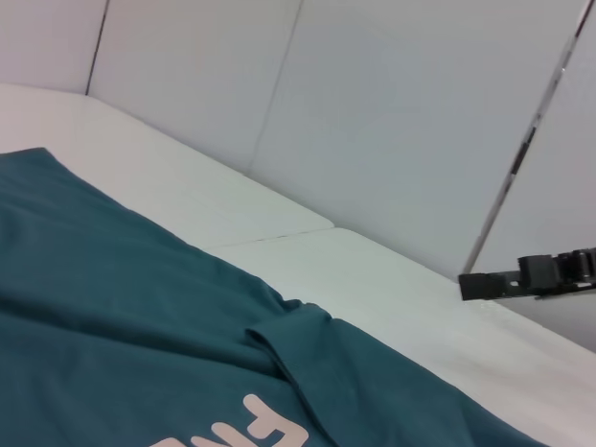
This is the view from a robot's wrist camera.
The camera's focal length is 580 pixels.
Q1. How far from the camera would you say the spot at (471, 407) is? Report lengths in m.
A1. Approximately 0.415 m.

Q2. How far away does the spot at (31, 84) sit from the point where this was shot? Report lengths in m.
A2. Approximately 1.020 m.

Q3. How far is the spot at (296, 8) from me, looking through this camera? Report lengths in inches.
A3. Approximately 35.8 in.

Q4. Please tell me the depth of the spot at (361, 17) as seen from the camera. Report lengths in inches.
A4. Approximately 33.8 in.

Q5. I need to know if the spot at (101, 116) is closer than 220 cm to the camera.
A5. Yes.

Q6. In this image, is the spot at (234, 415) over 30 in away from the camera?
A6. No.

